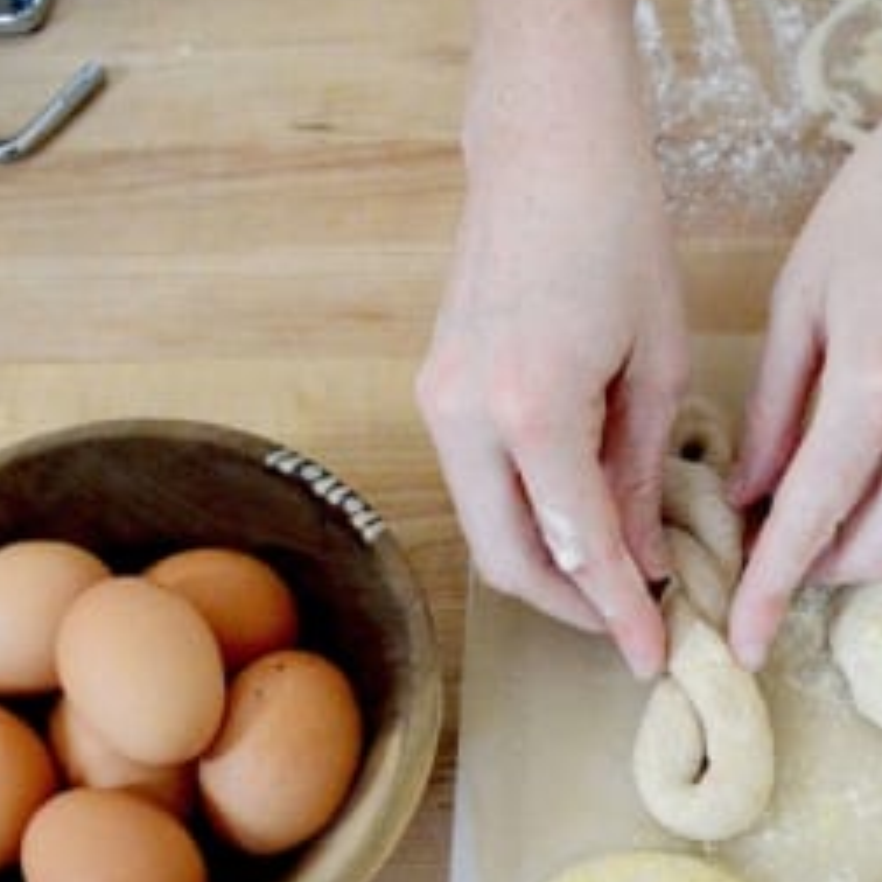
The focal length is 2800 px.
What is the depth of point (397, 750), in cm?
76.5
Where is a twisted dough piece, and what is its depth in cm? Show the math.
Location: (701, 673)
Endpoints: (698, 400), (705, 841)
Size in the image = sqrt((705 - 698)**2 + (841 - 400)**2) = 441 px
Real size ~ 12.7 cm
Distance from the camera = focal length * real size / size in the image = 2800 * 12.7 / 441 = 80.6 cm
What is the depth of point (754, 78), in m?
0.94
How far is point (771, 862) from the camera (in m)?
0.82
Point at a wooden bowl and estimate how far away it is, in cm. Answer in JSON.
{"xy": [131, 533], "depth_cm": 80.9}
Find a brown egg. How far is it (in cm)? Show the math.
Location: (281, 754)
Endpoints: (243, 848), (320, 656)
Size in the image = sqrt((320 - 243)**2 + (848 - 656)**2) = 207 px
Real size ~ 5.7 cm
Distance from the camera = focal length * real size / size in the image = 2800 * 5.7 / 207 = 77.1 cm
